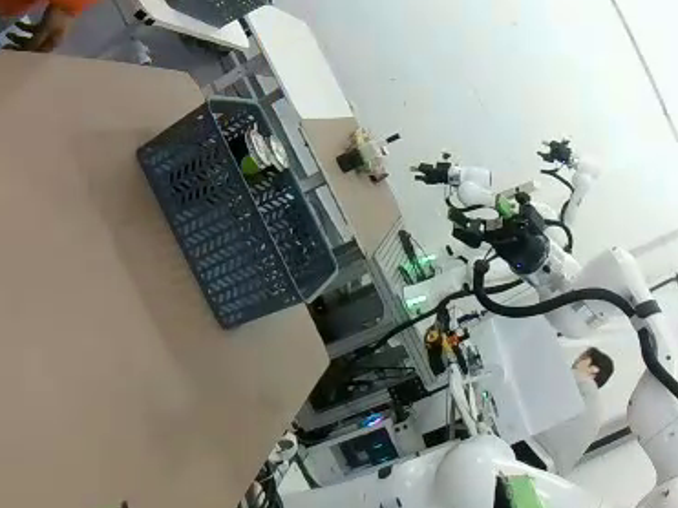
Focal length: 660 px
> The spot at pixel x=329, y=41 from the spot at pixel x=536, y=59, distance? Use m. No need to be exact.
1.3
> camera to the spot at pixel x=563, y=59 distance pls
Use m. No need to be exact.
3.9
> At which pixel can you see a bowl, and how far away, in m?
not in frame
